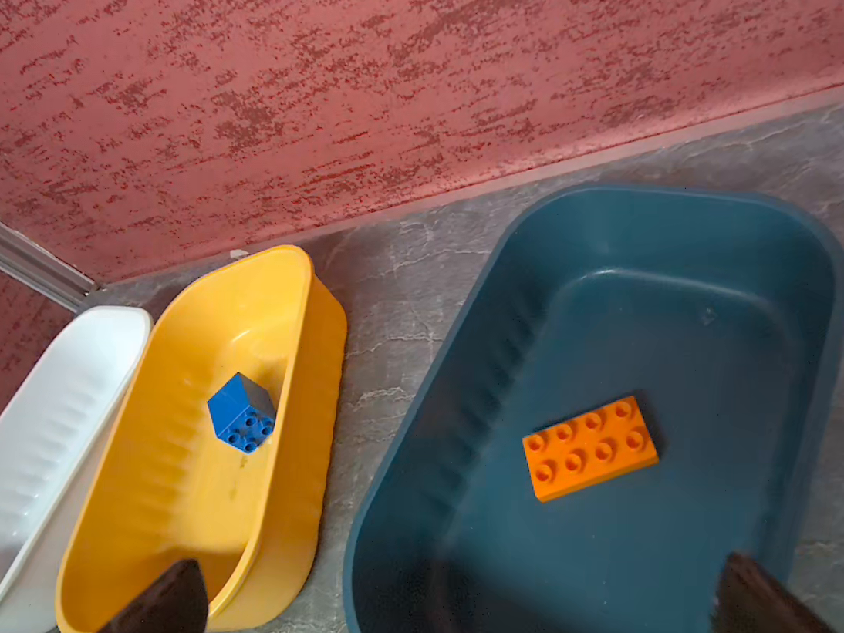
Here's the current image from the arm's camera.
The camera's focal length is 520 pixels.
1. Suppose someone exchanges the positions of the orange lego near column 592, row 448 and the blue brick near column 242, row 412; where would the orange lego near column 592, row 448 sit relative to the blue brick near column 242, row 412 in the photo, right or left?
left
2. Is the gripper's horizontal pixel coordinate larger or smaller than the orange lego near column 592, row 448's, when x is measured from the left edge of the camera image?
smaller
